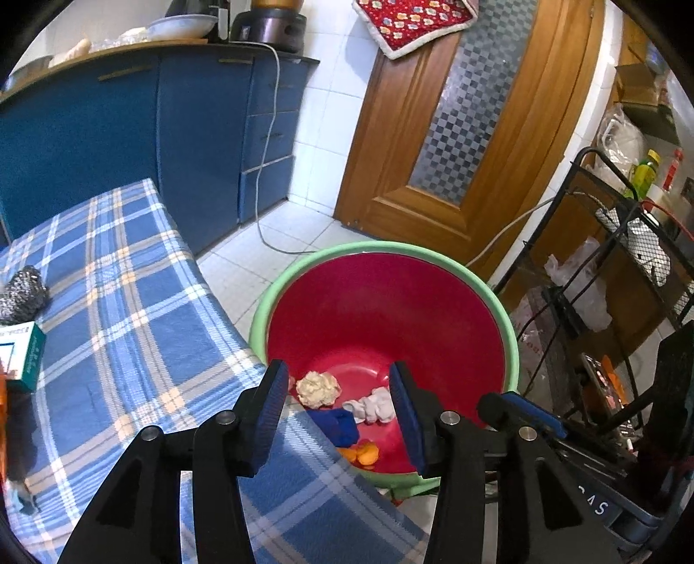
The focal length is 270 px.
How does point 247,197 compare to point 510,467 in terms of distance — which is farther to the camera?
point 247,197

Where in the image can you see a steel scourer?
(22, 293)

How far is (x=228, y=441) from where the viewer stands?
67mm

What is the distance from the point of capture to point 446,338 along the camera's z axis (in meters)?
0.327

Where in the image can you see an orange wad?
(365, 454)

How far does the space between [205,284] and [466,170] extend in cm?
112.2

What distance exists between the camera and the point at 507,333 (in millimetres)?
228

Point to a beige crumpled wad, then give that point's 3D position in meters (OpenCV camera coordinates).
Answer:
(317, 388), at (-0.037, 0.141, 0.391)

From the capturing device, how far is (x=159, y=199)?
251mm

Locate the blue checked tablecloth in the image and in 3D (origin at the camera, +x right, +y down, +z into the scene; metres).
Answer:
[122, 304], at (-0.163, 0.006, 0.150)

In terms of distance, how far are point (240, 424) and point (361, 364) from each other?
391 millimetres

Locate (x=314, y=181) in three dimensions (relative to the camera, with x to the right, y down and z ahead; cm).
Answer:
(-13.9, -59.1, 128.3)

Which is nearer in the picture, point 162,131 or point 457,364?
point 457,364

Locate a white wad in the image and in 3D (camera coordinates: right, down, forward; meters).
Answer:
(373, 404), at (0.050, 0.165, 0.386)

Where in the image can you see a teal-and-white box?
[22, 354]

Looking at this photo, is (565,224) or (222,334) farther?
(565,224)

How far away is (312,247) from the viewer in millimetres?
1172

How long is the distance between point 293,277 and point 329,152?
44.63 inches

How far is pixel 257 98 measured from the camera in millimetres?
748

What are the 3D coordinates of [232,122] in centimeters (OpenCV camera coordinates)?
(-37.3, -59.7, 72.0)

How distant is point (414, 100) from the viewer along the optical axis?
81.5 centimetres

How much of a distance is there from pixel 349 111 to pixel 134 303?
3.928 feet

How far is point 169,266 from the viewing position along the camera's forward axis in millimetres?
186
